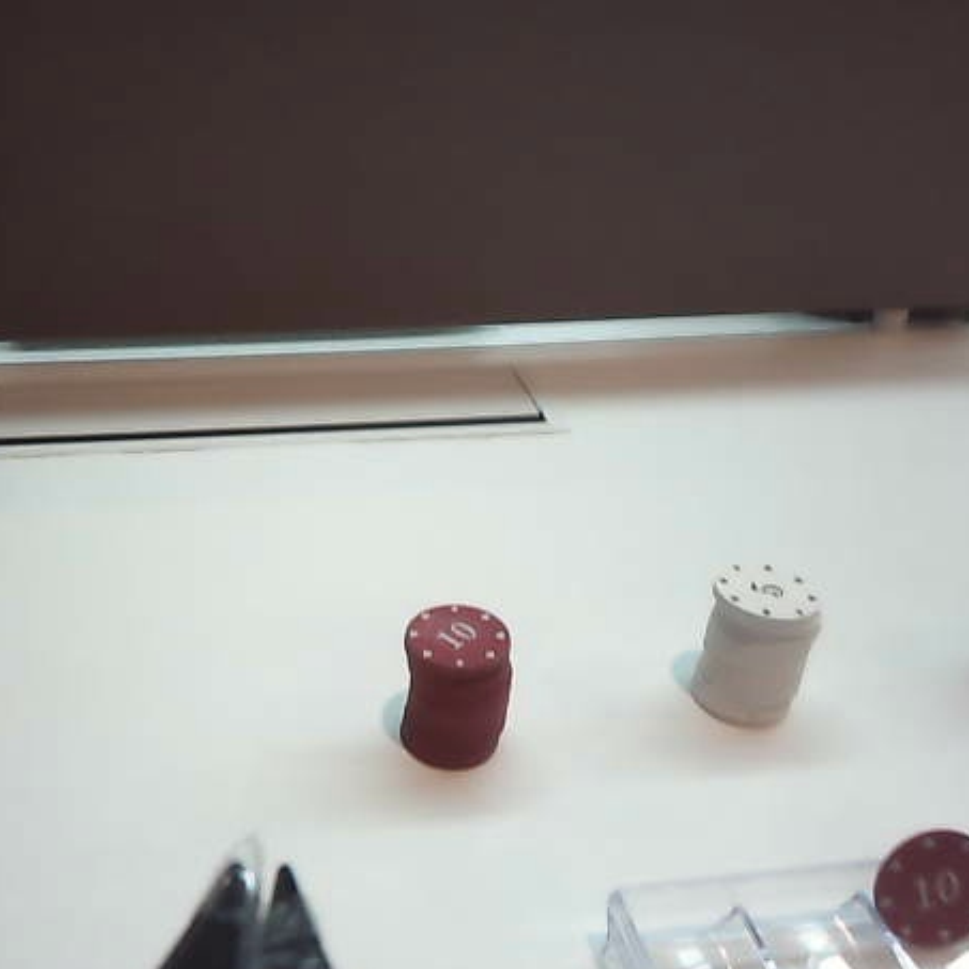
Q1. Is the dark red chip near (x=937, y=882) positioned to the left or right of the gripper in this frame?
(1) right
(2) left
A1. (1) right

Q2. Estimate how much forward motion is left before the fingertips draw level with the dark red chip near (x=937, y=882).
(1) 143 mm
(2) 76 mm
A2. (1) 143 mm

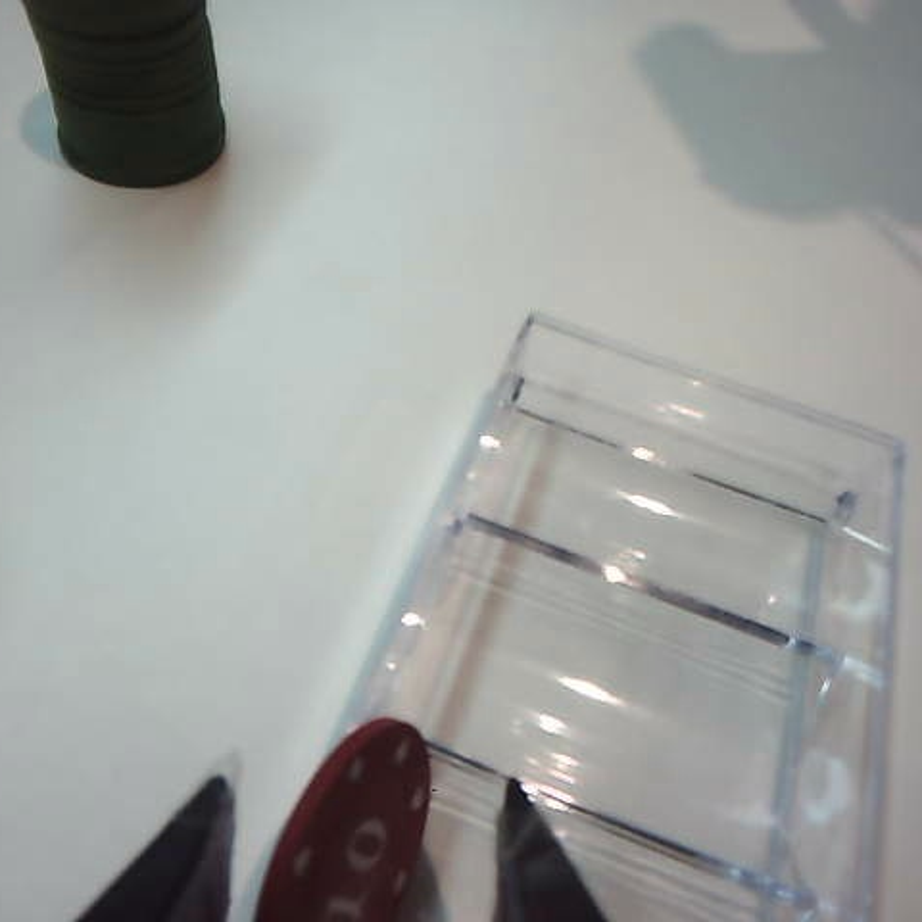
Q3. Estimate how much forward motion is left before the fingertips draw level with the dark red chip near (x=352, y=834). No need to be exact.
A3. 10 mm.

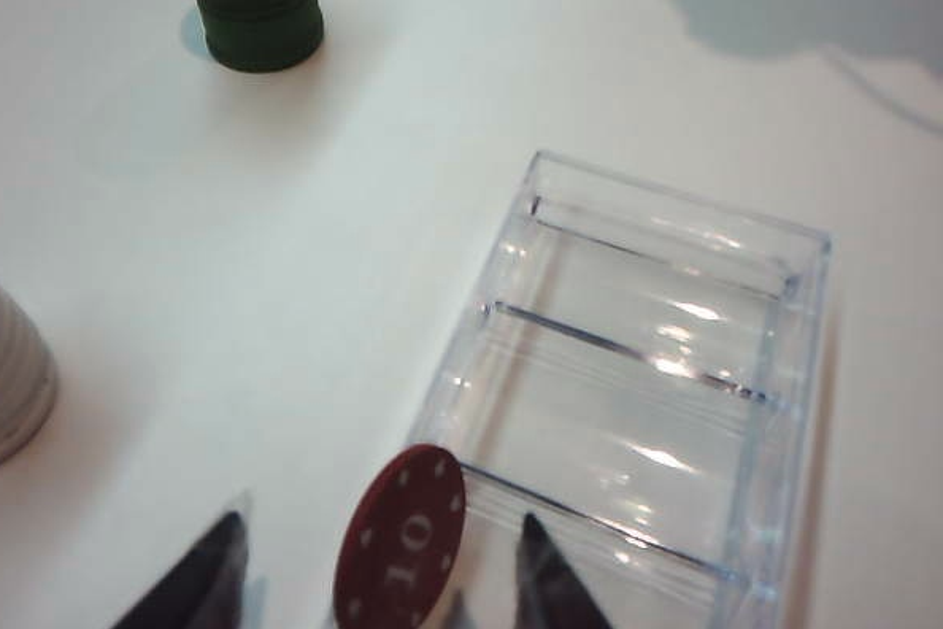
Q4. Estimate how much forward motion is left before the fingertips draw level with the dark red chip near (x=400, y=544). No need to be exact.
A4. 27 mm.

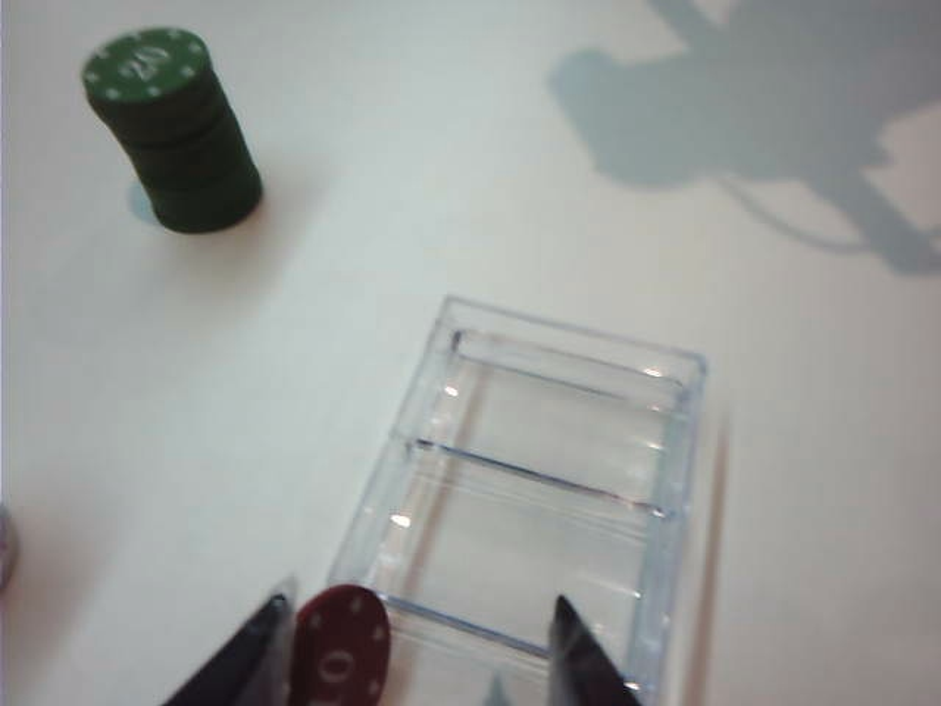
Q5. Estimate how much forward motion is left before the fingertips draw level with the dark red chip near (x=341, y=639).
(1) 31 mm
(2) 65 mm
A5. (1) 31 mm

